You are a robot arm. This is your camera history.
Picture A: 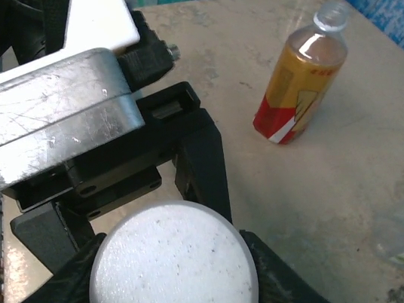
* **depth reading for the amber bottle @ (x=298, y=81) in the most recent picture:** 32cm.
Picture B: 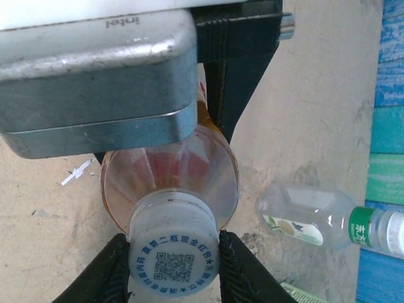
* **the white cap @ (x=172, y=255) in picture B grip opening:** 3cm.
